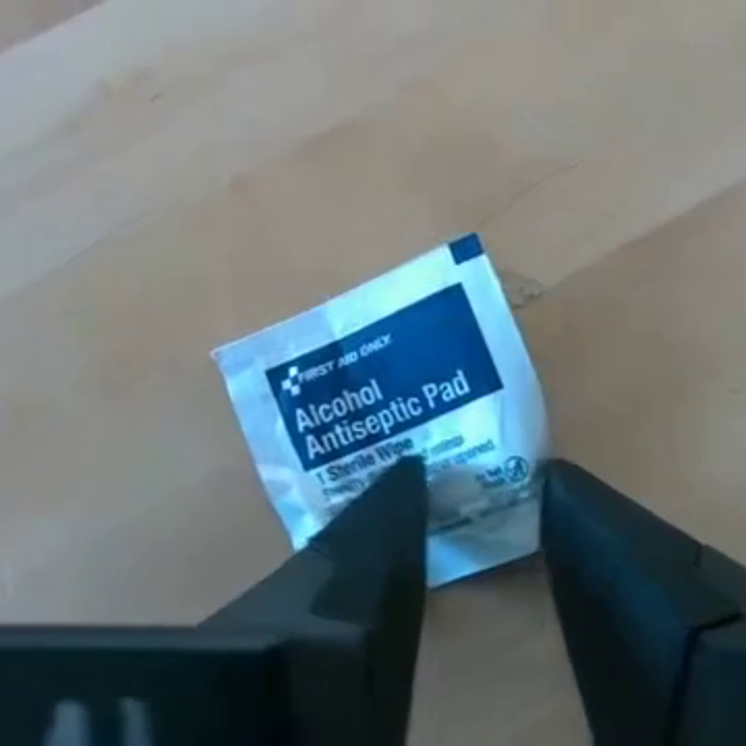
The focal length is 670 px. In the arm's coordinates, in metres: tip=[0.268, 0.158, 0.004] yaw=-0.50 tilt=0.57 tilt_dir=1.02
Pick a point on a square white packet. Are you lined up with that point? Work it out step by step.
Square white packet: pixel (386, 415)
Spot straight below the gripper: (496, 497)
Error right in the picture ≈ -0.017 m
Error up in the picture ≈ 0.013 m
Picture right, in the arm's axes = (cos(yaw), sin(yaw)) = (cos(-0.50), sin(-0.50)) = (0.878, -0.479)
Picture up, in the arm's axes = (-sin(yaw), cos(yaw)) = (0.479, 0.878)
Move = error right × picture right + error up × picture up = -0.017 × (0.878, -0.479) + 0.013 × (0.479, 0.878) = (-0.009, 0.020) m
New position = tip + move = (0.268, 0.158) + (-0.009, 0.020) = (0.259, 0.178) m
Length of the move = √((-0.009)² + 0.020²) = 0.022 m
Lined up (within 0.02 m)? 0.022 ≥ 0.02, so no
